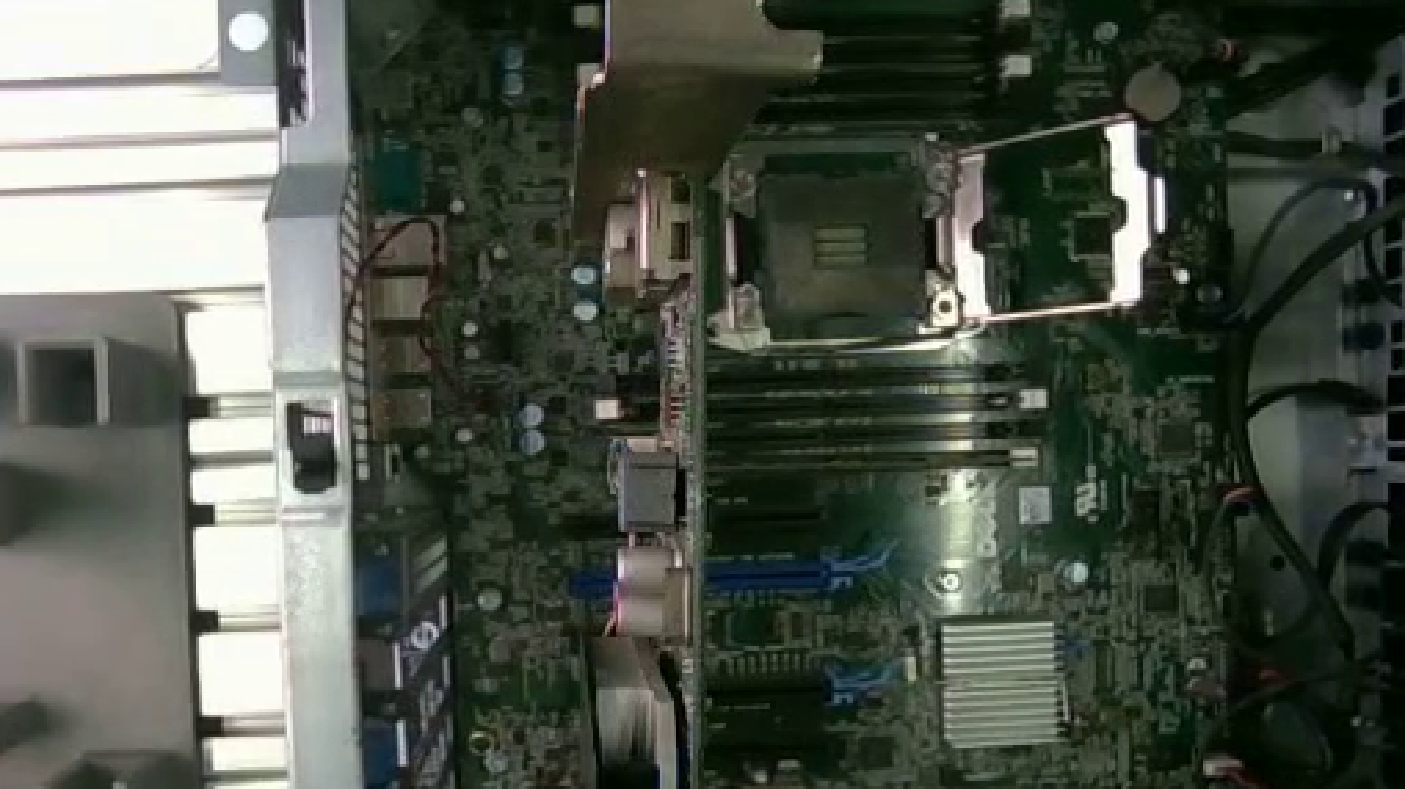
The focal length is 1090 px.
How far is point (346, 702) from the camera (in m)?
0.24
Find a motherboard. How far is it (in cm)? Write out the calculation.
Position in the image: (945, 522)
Edge pixels: (405, 455), (1216, 418)
Apparent span = √((1216 - 405)² + (455 - 418)²) = 812 px
Actual span ≈ 29.3 cm
Distance from the camera = focal length · actual span / apparent span = 1090 · 29.3 / 812 = 39.3 cm
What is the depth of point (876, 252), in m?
0.39
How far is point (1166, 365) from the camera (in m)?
0.39
